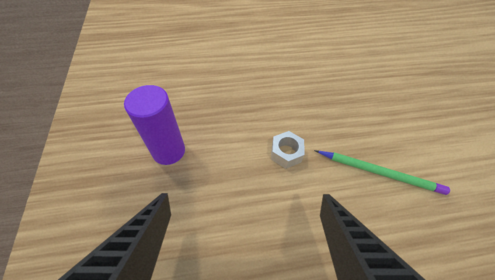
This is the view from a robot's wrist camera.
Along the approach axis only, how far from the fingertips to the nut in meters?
about 0.070 m

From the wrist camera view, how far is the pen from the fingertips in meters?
about 0.124 m

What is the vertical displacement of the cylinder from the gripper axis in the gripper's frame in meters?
0.045 m up

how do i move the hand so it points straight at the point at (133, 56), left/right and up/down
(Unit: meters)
0.127 m left and 0.066 m up

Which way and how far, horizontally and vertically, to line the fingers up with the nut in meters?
0.038 m right and 0.009 m up

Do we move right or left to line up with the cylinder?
left

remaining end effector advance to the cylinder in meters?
about 0.027 m

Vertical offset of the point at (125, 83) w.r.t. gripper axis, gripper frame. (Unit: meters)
0.045 m up

